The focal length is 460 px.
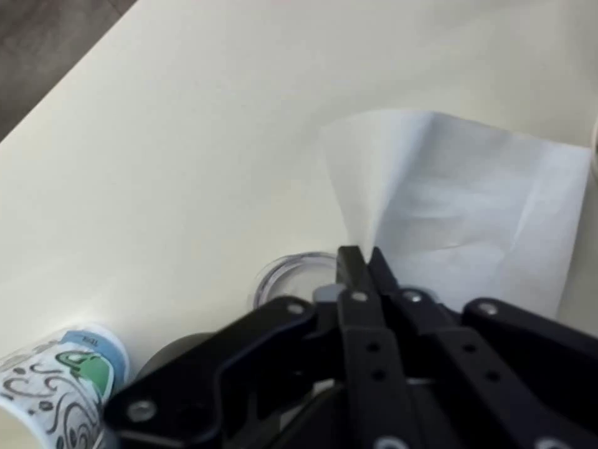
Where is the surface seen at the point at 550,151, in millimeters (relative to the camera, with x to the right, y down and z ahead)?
(100, -29, 189)

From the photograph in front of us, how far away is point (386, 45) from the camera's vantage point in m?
0.27

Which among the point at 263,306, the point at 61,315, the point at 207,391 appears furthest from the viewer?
the point at 61,315

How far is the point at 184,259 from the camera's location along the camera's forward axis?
291 mm

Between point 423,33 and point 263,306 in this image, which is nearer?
point 263,306

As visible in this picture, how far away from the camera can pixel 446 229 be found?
0.18m

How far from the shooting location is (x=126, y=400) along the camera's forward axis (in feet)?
0.28

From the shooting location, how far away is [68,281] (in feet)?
0.97

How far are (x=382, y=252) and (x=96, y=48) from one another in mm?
218

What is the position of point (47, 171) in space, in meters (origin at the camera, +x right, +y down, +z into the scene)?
(-0.161, -0.034, 0.285)

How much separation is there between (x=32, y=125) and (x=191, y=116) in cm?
10.3

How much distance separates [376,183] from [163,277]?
0.580 ft

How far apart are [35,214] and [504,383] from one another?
29.3 centimetres

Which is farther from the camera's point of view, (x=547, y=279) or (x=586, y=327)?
(x=586, y=327)

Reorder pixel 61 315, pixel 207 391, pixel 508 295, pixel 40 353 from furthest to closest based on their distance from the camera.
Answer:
pixel 61 315 > pixel 40 353 > pixel 508 295 > pixel 207 391

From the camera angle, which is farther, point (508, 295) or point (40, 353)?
point (40, 353)

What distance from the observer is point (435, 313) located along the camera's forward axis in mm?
121

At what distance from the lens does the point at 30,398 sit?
200mm

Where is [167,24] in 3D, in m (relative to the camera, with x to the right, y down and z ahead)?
(-0.079, -0.120, 0.270)

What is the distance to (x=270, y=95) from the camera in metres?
0.28

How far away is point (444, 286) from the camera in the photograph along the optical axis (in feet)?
0.61

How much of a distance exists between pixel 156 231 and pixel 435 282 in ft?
0.59

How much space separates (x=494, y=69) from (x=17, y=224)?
1.020 feet
